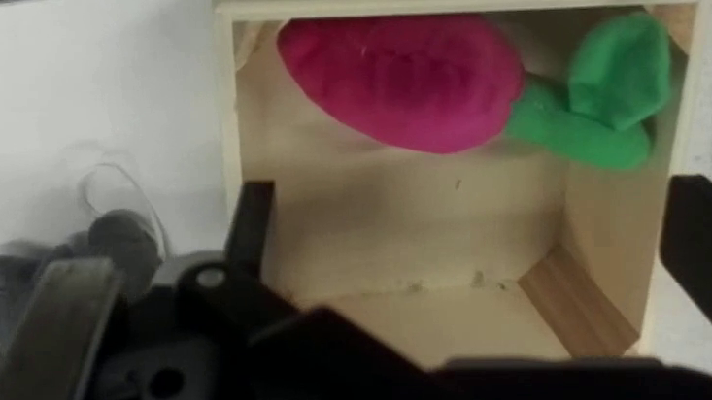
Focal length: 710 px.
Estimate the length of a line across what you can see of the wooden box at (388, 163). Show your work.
Actual size ≈ 12.3 cm
Endpoints: (225, 167), (681, 158)
Size in pixels = √((681 - 225)² + (167 - 158)²) = 456 px
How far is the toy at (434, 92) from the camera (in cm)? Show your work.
Actual size ≈ 9.7 cm
Endpoints: (306, 94), (669, 90)
Size in pixels = √((669 - 306)² + (94 - 90)²) = 363 px
Distance = focal length × actual size / size in pixels = 710 × 9.7 / 363 = 19.0 cm
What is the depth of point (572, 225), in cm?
24.6
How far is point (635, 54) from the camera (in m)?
0.190
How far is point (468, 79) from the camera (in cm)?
18.9
